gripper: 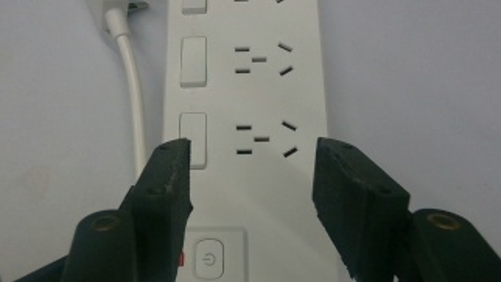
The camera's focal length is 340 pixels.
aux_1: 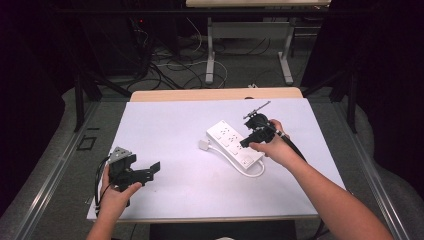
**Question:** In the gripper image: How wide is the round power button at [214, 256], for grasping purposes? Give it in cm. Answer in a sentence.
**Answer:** The estimated width of the round power button at [214, 256] is 1.3 cm.

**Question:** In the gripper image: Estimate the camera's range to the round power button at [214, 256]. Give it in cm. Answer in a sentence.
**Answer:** From where the picture was taken, the round power button at [214, 256] is about 16.1 cm away.

